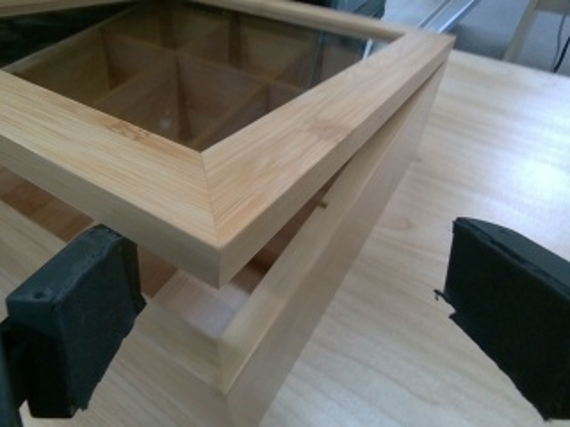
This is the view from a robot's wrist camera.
How much distance separates the camera from the surface at [228, 347]? A rough figure will do. Answer: 0.11m.
For this image, is the camera closer to the surface at [392, 278] or not, when compared with the surface at [547, 56]? Answer: Yes.
depth from camera for the surface at [200, 299]
A rough figure will do. Answer: 0.21m.
